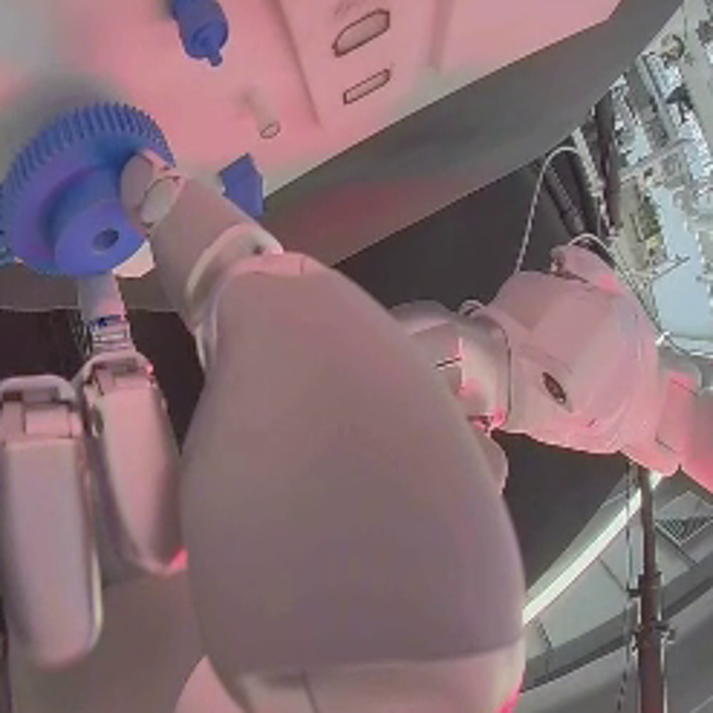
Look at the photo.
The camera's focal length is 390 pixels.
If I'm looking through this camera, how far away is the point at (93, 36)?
7.5 cm
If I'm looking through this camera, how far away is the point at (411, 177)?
37.8 cm
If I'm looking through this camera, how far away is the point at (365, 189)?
35.0 cm
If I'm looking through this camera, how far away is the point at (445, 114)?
26.7 cm
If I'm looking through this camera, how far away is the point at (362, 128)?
22.7 cm
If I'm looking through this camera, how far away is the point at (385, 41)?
14.4 cm
